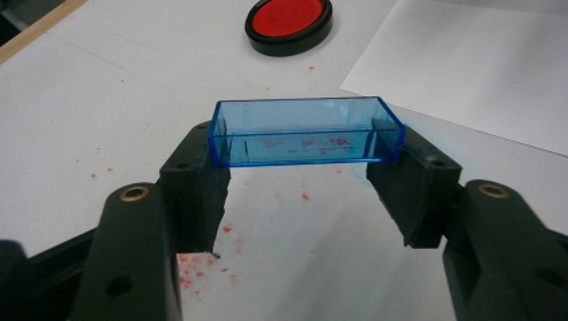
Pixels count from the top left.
1. How far back is the point at (511, 142) relative to the point at (445, 284), as seen by the camera?
Around 2.6 cm deeper.
2. How far back is the point at (461, 88) relative to the point at (85, 245), as seen by the camera?
Around 10.4 cm deeper.
3. How far back is the point at (141, 59) relative to the point at (406, 40), as seen by the camera?
Around 5.6 cm deeper.
4. How far is the point at (165, 46) from me, looking through this camera?
It's roughly 26.1 cm from the lens.
5. what's the real distance the point at (165, 46) to the point at (141, 59)
The distance is about 2.4 cm.
